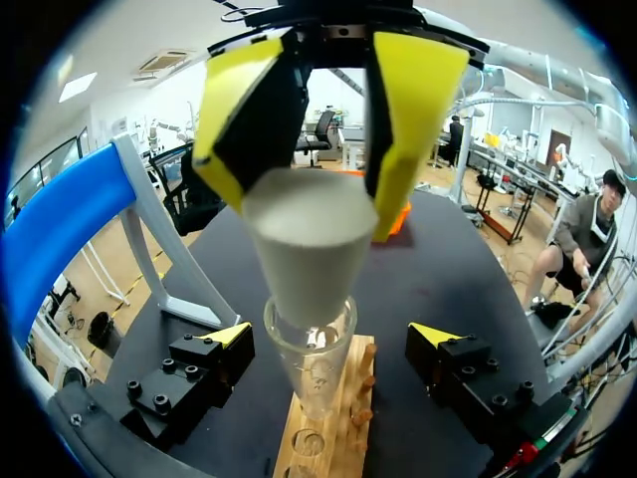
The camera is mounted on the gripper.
| real distance point (202, 207) to point (326, 138) | 2106 millimetres |
| closer one (point (371, 256), point (240, 222)) | point (371, 256) |
| point (326, 138) range from camera | 2599 millimetres |
| depth reading for point (259, 349) | 238 millimetres |
| sensor-to-point (498, 272) distance | 332 millimetres |
